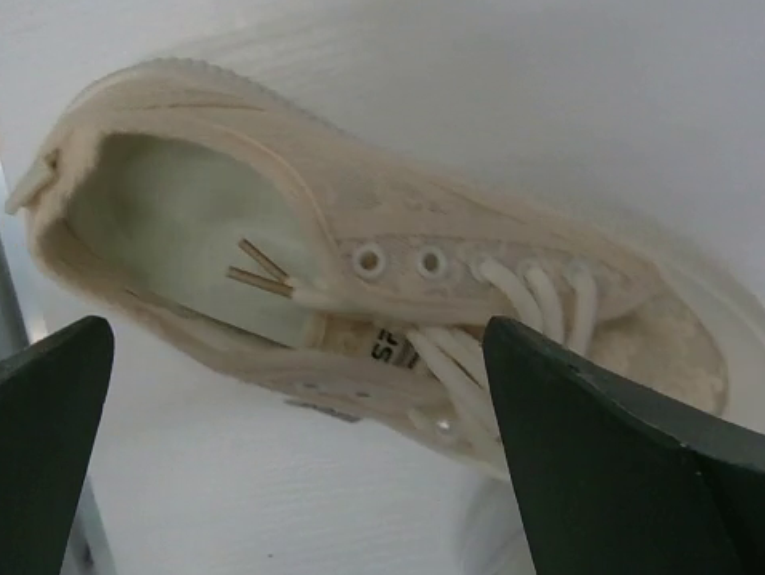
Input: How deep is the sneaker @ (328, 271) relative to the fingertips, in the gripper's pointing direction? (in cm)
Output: Looks like 1.5 cm.
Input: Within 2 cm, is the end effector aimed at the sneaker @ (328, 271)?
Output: Yes
